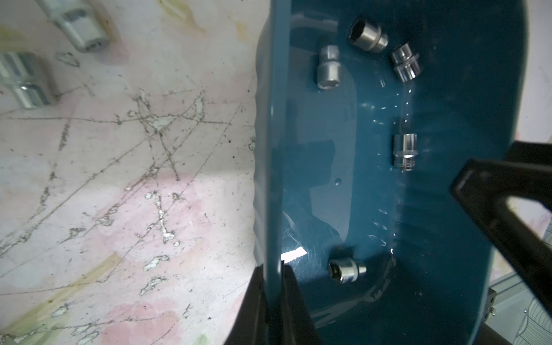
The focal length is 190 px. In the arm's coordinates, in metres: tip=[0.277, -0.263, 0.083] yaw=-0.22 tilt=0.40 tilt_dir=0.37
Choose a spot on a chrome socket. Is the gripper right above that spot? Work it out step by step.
Chrome socket: pixel (72, 15)
Where the gripper would land: (244, 212)
Offset right in the image ≈ -0.079 m
Offset up in the image ≈ 0.115 m
Image right, in the arm's axes = (cos(yaw), sin(yaw)) = (cos(-0.22), sin(-0.22)) = (0.976, -0.218)
Image up, in the arm's axes = (-sin(yaw), cos(yaw)) = (0.218, 0.976)
Move = offset right × image right + offset up × image up = -0.079 × (0.976, -0.218) + 0.115 × (0.218, 0.976) = (-0.052, 0.129) m
Target = tip + move = (0.277, -0.263) + (-0.052, 0.129) = (0.225, -0.134) m
Length of the move = √((-0.052)² + 0.129²) = 0.139 m
Lined up (within 0.02 m)? 0.139 ≥ 0.02, so no
